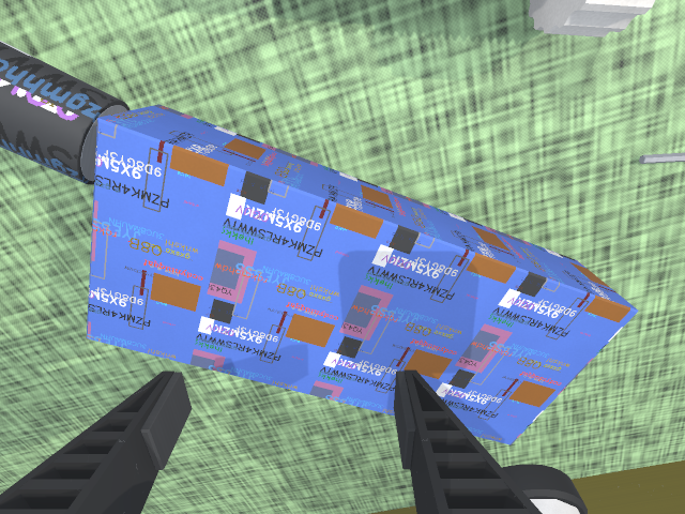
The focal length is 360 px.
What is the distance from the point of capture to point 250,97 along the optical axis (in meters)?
0.139

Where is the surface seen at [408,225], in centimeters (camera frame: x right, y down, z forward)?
(2.3, -1.1, 12.3)

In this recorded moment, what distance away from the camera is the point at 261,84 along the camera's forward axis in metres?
0.136

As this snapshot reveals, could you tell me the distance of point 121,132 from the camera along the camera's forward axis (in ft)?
0.342

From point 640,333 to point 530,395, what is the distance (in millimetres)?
92

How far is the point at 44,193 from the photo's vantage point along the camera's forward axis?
156 mm

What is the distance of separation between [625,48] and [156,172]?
0.564 ft

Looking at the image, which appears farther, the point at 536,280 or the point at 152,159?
the point at 536,280

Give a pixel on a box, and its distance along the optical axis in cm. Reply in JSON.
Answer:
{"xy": [326, 278], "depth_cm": 12.9}

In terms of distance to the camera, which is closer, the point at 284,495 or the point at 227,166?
the point at 227,166

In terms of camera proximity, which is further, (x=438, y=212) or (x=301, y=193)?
(x=438, y=212)

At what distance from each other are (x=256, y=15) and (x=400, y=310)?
0.389ft

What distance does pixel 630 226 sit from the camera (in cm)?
16.6

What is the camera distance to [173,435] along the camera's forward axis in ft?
0.342

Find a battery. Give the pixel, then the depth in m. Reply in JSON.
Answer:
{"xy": [50, 115], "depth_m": 0.112}

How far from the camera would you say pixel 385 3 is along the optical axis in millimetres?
125

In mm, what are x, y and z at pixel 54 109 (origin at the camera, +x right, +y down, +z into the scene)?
(-91, -46, 112)

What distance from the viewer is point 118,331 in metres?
0.139

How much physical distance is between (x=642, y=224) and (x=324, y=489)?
263mm
